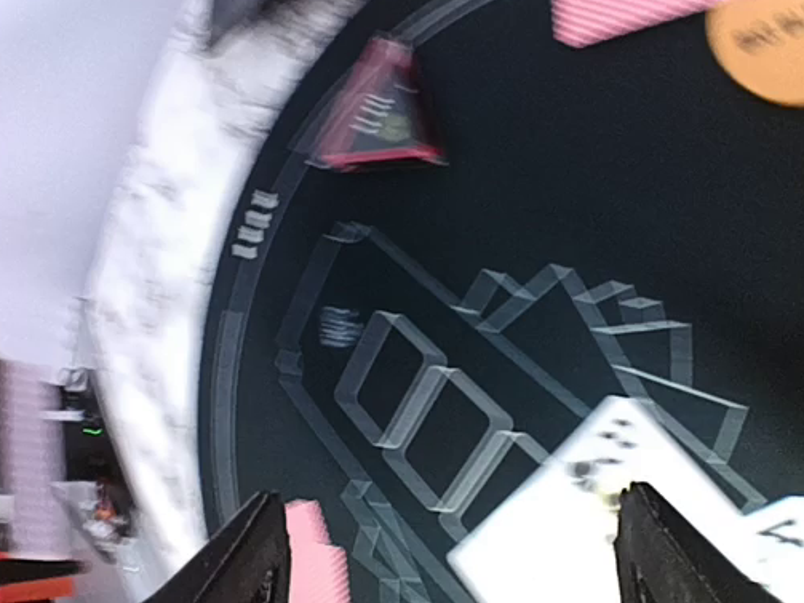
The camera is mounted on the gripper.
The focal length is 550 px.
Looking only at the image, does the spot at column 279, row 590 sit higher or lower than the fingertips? In the image, the spot at column 279, row 590 appears lower than the fingertips.
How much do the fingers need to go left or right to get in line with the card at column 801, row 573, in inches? 3.6 in right to line up with the card at column 801, row 573.
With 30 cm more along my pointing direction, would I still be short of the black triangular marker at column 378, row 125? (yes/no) no
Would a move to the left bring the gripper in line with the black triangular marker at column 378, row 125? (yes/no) yes
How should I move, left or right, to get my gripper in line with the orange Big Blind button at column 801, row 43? Looks like right.
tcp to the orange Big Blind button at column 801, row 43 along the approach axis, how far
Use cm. Estimated 7.4 cm.
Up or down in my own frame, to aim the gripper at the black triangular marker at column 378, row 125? To aim directly at the black triangular marker at column 378, row 125, the end effector must shift, in its own frame, up.
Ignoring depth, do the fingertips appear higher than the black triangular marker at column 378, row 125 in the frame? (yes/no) No.
